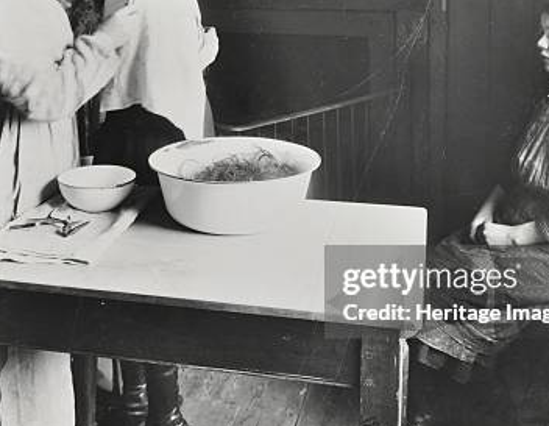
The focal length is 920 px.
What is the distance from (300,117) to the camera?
173 centimetres

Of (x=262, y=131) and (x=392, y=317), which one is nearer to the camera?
(x=392, y=317)

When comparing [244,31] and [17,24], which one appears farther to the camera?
[244,31]

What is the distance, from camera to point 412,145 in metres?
1.77

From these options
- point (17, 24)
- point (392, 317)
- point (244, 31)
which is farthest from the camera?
point (244, 31)

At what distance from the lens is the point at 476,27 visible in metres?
1.72

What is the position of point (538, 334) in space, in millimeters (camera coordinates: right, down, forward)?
(587, 269, 2083)

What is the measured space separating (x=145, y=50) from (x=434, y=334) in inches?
33.8

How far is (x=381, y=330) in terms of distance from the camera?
123 centimetres

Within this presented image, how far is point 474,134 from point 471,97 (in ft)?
0.24

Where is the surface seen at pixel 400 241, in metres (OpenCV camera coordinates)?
(0.20, 0.04, 1.46)

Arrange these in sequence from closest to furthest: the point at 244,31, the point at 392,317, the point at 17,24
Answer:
the point at 392,317 → the point at 17,24 → the point at 244,31

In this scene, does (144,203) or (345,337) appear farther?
(144,203)

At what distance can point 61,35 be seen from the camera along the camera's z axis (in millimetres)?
1557

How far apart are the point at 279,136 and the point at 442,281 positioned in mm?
503

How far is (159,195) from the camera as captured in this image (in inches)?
62.3

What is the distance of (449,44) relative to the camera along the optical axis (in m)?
1.74

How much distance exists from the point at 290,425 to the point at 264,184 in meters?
0.86

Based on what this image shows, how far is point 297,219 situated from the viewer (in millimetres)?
1526

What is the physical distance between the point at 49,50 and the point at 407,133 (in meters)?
0.69

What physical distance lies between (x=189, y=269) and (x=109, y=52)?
0.49m

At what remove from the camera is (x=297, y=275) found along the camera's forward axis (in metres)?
1.31

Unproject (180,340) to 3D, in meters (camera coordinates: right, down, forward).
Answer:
(-0.13, 0.18, 1.30)
